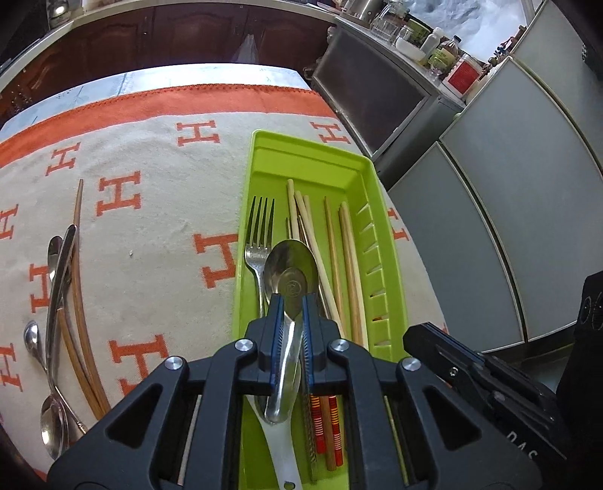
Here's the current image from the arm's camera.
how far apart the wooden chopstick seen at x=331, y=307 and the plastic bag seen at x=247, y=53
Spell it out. Nine hundred seventy-six millimetres.
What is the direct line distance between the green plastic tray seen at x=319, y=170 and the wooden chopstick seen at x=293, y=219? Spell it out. Sixty-one millimetres.
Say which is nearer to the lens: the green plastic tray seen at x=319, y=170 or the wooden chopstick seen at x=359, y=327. The wooden chopstick.
